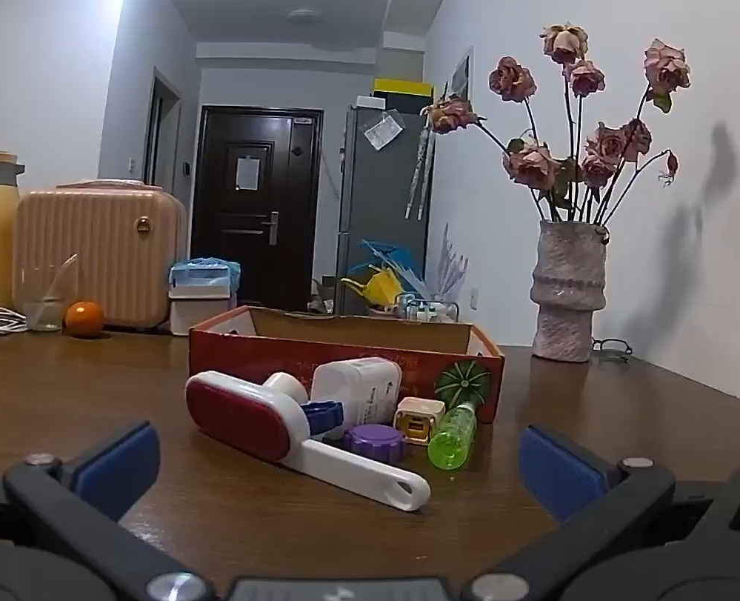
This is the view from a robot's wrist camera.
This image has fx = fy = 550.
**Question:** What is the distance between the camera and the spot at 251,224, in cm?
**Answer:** It's 512.2 centimetres away.

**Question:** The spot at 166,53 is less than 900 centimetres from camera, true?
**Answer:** Yes

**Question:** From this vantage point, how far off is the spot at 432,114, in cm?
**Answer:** Estimated at 79.2 centimetres.

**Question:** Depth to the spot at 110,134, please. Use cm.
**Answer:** 293.6 centimetres or so.

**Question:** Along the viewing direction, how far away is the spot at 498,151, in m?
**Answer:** The camera is 2.083 metres from the spot at 498,151.

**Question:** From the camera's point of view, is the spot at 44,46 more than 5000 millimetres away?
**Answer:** No

